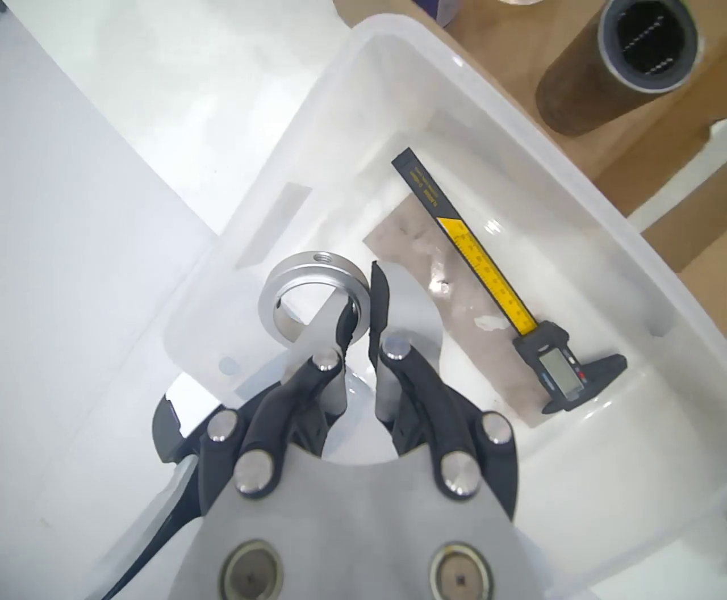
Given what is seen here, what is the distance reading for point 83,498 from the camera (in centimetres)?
149.0

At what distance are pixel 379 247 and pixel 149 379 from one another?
4.747ft

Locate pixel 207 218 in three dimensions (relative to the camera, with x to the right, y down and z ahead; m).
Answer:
(-0.133, -0.060, 0.230)

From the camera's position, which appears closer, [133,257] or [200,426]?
[200,426]

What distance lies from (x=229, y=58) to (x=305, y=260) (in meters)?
0.198

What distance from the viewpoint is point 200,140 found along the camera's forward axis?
0.216 meters

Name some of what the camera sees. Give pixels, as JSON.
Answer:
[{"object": "metal ring", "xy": [309, 262]}]

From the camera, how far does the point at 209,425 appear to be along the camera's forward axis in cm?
7.0

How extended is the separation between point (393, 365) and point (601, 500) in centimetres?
31.7

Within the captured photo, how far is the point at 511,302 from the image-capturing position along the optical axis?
19.7 cm

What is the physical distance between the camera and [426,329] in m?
0.097

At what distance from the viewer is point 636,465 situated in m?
0.220

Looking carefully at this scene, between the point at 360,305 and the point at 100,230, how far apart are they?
1453mm

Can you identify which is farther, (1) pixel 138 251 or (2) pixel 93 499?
(2) pixel 93 499

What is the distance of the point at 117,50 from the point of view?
209mm

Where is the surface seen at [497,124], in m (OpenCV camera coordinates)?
(0.054, -0.066, 0.106)

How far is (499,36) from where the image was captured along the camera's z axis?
0.547 feet

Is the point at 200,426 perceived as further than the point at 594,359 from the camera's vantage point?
Yes
